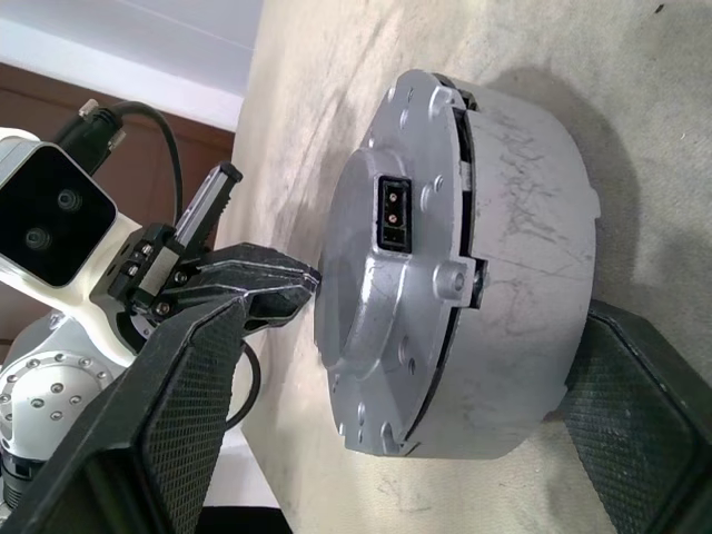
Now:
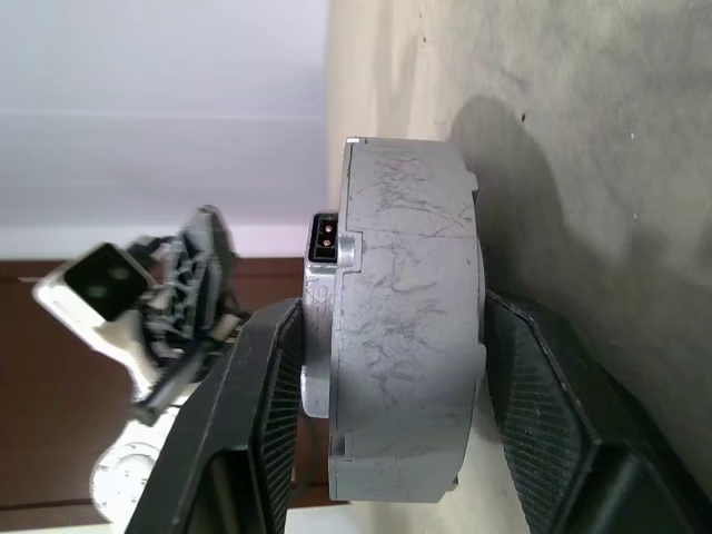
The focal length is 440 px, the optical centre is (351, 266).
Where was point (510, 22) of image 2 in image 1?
out of view
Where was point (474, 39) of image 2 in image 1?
out of view
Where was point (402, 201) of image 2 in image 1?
moved
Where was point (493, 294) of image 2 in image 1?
on the gripper
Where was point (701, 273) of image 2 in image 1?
out of view
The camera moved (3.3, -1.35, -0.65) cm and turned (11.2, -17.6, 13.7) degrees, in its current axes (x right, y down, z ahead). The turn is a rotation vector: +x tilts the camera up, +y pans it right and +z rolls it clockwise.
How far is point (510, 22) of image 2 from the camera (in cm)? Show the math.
Match in image 1: out of view, so can't triangulate
Estimated depth ≈ 10.7 cm
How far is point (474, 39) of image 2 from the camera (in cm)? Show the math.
Match in image 1: out of view, so can't triangulate
Estimated depth ≈ 12.7 cm
